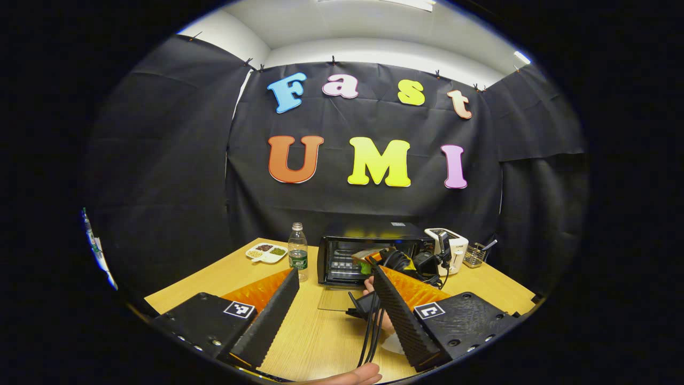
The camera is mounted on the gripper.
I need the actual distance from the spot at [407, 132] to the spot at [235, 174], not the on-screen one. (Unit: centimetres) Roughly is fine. 101 centimetres
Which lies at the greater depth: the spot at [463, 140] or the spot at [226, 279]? The spot at [463, 140]
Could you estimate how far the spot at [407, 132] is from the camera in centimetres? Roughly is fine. 86 centimetres
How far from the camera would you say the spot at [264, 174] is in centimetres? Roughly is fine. 85 centimetres
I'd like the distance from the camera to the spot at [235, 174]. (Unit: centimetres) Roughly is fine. 82 centimetres
